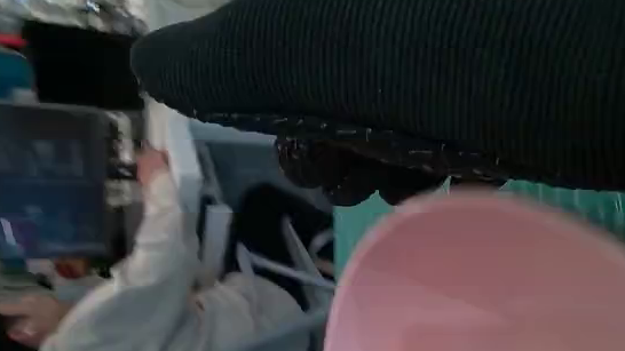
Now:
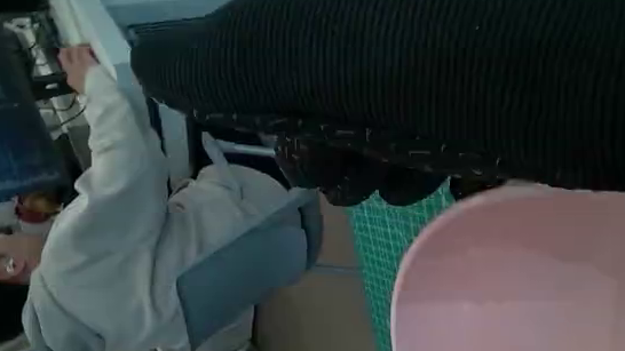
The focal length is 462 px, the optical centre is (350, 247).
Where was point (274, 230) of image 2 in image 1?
[280, 348]
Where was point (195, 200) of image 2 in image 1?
[214, 304]
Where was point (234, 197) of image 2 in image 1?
[251, 308]
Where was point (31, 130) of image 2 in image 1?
[94, 205]
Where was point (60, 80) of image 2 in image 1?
[131, 169]
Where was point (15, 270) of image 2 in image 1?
[31, 333]
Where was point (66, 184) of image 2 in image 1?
[107, 257]
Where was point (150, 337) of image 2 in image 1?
out of view
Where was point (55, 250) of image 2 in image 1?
[74, 326]
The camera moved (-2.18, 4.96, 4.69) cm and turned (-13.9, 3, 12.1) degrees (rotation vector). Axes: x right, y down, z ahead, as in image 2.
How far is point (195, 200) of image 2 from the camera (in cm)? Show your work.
In image 1: (214, 304)
Lens distortion: small
Corrected for the turn = (214, 304) rotated by (13.9, -3, -12.1) degrees = (192, 222)
Shift in y = 222 - 200 = 22 px
Pixels from centre = 222 - 247 = -25 px
Depth = (focal length × move down - pixels from centre × move ahead) / shift = (462 × 4.96 - (-25) × 4.69) / 22 = (2291.52 - (-117.25)) / 22 = 2408.77 / 22 = 109.5 cm
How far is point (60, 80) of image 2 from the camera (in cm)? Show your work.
In image 1: (131, 169)
Lens distortion: small
Corrected for the turn = (131, 169) rotated by (13.9, -3, -12.1) degrees = (61, 100)
Shift in y = 100 - 80 = 20 px
Pixels from centre = 100 - 247 = -147 px
Depth = (focal length × move down - pixels from centre × move ahead) / shift = (462 × 4.96 - (-147) × 4.69) / 20 = (2291.52 - (-689.43)) / 20 = 2980.95 / 20 = 149.0 cm
